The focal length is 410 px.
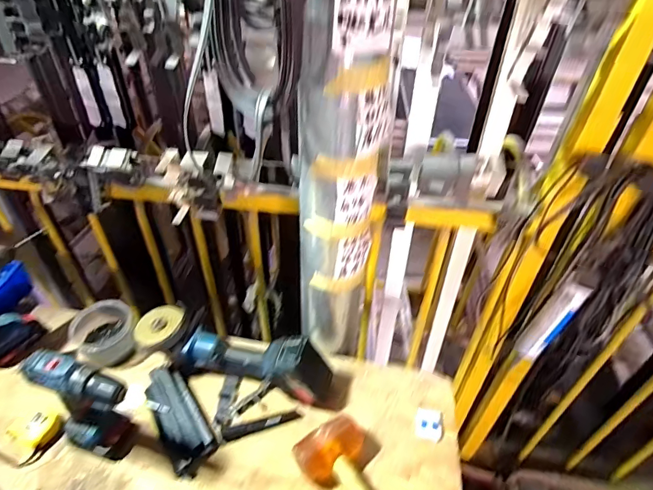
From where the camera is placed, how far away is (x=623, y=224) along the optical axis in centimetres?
74.5

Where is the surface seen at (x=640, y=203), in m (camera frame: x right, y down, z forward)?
(0.514, -0.069, 0.722)

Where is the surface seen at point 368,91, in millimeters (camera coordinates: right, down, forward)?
(48, -185, 493)

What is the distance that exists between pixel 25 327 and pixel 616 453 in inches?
68.23

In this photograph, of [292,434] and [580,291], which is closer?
[292,434]

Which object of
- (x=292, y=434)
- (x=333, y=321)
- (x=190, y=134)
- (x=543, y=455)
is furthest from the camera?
(x=543, y=455)

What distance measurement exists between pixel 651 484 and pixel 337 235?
1.55 meters

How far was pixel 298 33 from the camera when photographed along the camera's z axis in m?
0.39

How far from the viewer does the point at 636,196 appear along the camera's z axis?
73.0 centimetres

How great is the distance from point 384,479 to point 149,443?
405 mm

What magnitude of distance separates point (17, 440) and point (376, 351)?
0.88 m

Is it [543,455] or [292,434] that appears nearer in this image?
[292,434]

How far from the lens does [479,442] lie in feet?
4.35

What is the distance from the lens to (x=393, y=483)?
659mm

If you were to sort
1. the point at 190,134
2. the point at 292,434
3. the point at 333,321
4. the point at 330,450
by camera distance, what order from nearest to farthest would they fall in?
1. the point at 330,450
2. the point at 292,434
3. the point at 333,321
4. the point at 190,134

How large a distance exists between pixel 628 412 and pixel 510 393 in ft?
0.95

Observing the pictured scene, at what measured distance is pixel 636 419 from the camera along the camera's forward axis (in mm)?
1327

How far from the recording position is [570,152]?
730mm

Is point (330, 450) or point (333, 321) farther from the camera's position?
point (333, 321)

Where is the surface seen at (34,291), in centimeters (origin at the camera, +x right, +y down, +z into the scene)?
(-98.4, 15.8, 128.1)

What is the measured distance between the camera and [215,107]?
2.927 ft

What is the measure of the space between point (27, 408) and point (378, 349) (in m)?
0.87

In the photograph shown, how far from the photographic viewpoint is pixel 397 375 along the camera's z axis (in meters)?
0.81
